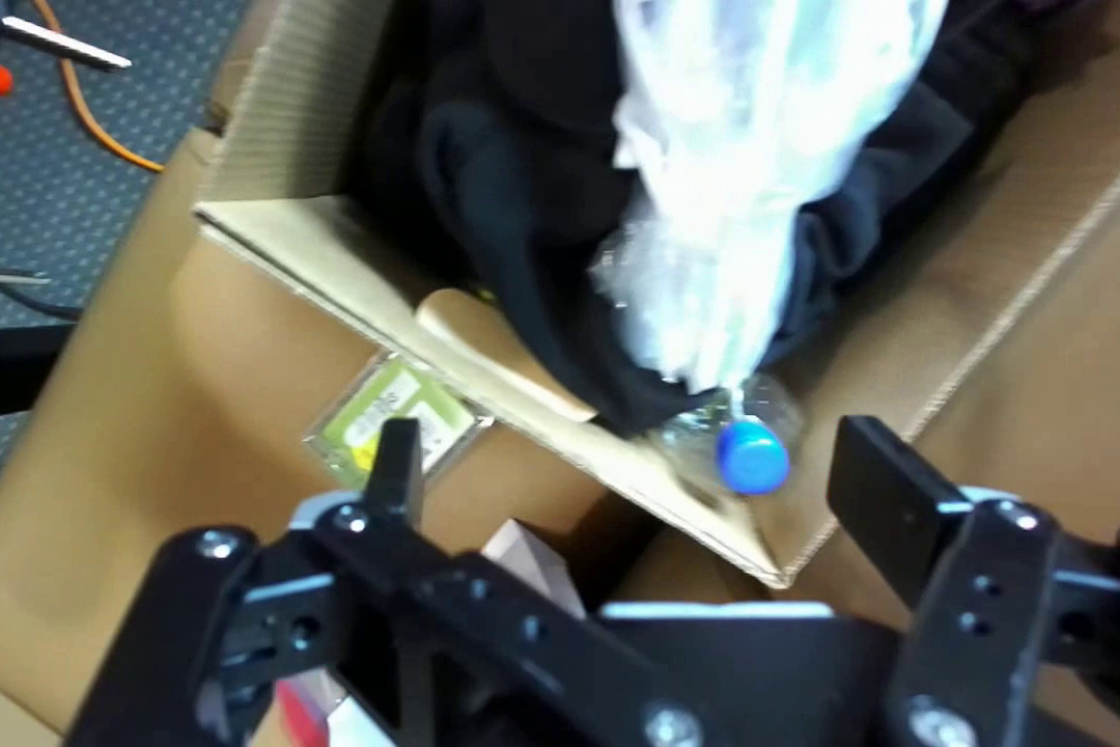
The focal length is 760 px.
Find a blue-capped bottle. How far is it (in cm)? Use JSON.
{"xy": [752, 454], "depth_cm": 34.8}
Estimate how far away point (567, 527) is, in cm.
62.3
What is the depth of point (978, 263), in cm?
33.7
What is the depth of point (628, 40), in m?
0.278
